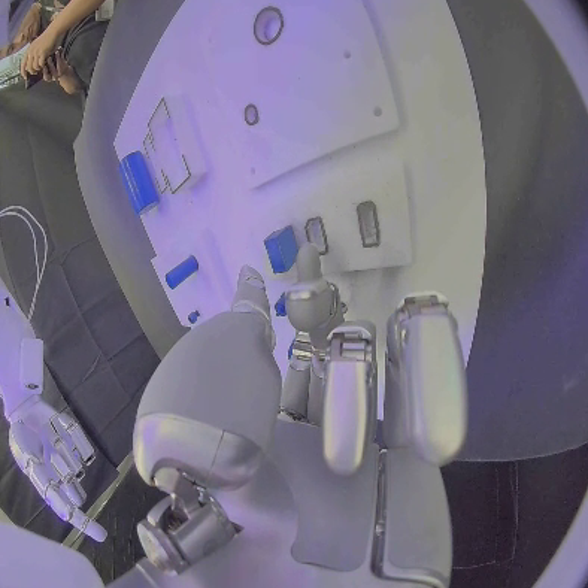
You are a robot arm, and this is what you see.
how far away is the surface at column 149, row 167 from the camera in this shot
(Unit: cm) A rough figure will do. Leave out the unit.
Answer: 19
Which one is less deep in the scene, the surface at column 238, row 221 or the surface at column 194, row 246?
Answer: surface at column 238, row 221
camera to the surface at column 245, row 138 distance pls
(Unit: cm) A rough figure will do. Leave out the unit.
Answer: 13
Not the pixel distance, the real one: how far is the surface at column 245, row 138 from the surface at column 149, row 167 in cm? A rough figure will do. Leave out the unit.
Answer: 15
In terms of distance to the camera, which is greater: the surface at column 214, row 257 or the surface at column 339, row 139?
Answer: surface at column 214, row 257
what is distance of the surface at column 375, row 155 to the camera
(Unit: cm) A rough figure will do. Leave out the unit.
Answer: 10
Now find how far the surface at column 194, row 246 is from the surface at column 238, row 221. (Unit: cm) A rough figure will do. Leave out the unit.
Answer: 7
